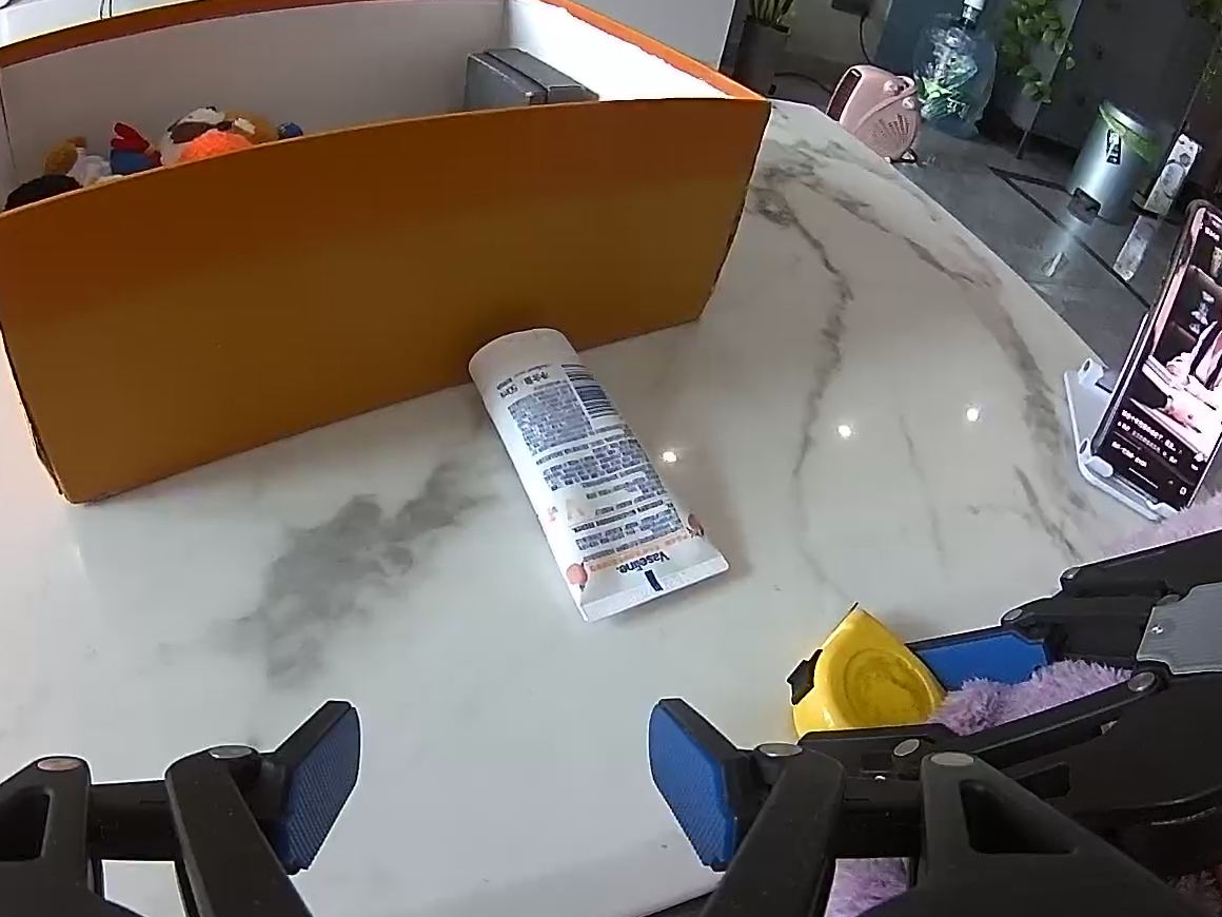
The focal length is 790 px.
Query: If the arm slides the tape measure to the right in the image, does that move it away from or toward the white Vaseline tube?
Result: Away from
Query: Name the side of the tape measure where the white Vaseline tube is, left or right.
Result: Left
Query: If this photo were printed and then turned round through a full circle, which side would the orange box at pixel column 349, row 290 be on, right or left?
Result: Left
Query: If your eyes travel down the frame, which of the white Vaseline tube or the tape measure is the final one they meet?
Result: The tape measure
